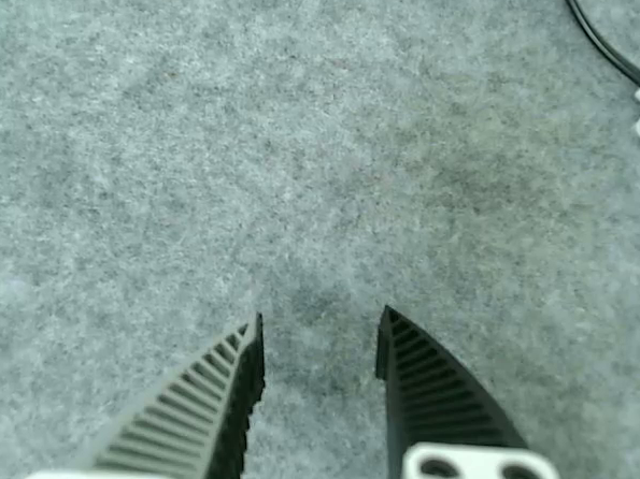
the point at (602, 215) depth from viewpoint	0.17 m.
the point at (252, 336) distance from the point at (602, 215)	0.13 m.
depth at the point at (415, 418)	0.09 m.
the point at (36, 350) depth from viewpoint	0.15 m.
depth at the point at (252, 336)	0.12 m.
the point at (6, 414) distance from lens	0.14 m.
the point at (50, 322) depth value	0.15 m.
